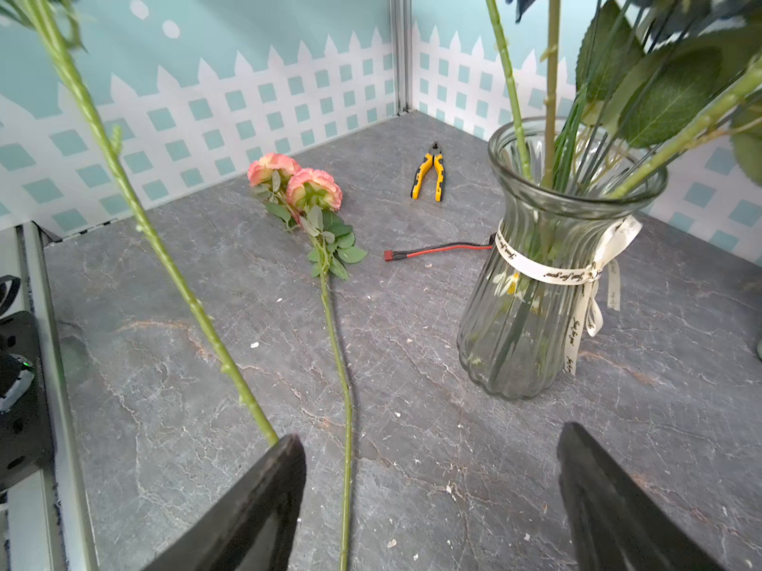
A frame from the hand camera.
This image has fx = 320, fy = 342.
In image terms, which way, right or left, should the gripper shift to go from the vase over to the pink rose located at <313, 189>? Left.
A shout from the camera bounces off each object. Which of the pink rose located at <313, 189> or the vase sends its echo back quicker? The vase.
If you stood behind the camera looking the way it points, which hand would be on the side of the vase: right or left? Right.
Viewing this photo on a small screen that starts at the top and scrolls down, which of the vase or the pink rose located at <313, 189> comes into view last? The vase.
